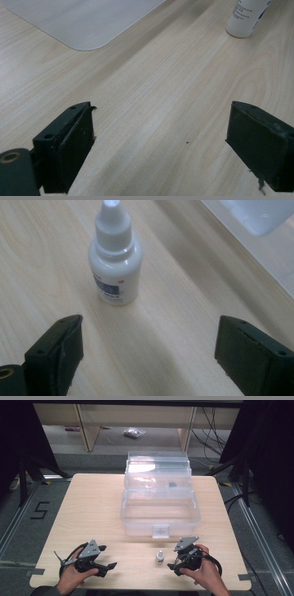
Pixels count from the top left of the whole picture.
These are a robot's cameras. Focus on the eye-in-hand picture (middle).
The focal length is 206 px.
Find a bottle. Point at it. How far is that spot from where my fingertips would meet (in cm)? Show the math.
Where the fingertips would meet: at (146, 325), depth ≈ 11.2 cm
Bottle: at (113, 262), depth ≈ 10.6 cm
Ahead = object depth - fingertip depth = 10.6 - 11.2 = -0.6 cm
Right of the fingertips ≈ -1.7 cm
Down from the fingertips ≈ -3.3 cm
Straight-line distance = √(ahead² + right² + down²) = √((-0.6)² + (-1.7)² + (-3.3)²) = 3.8 cm
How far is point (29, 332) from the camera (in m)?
0.15
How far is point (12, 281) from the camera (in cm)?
16.1
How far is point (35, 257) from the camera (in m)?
0.17
